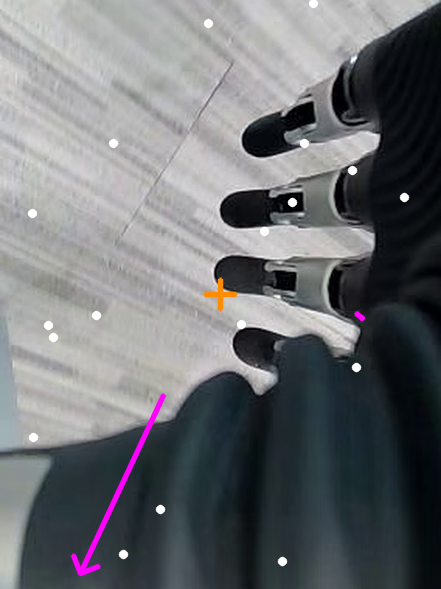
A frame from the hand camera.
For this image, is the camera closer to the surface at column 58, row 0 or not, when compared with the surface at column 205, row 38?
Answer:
Yes
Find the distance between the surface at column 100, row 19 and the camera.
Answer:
Roughly 0.521 meters from the viewpoint.
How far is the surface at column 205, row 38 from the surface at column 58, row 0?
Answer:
Just about 0.182 meters.
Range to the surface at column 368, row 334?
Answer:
0.065 meters, roughly.
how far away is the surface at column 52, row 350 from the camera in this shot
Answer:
Roughly 0.674 meters.
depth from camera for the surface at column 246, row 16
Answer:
Its depth is about 0.592 meters.
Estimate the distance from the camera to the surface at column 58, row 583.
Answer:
It's 0.056 meters away.
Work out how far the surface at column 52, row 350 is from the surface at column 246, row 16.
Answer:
About 0.512 meters apart.
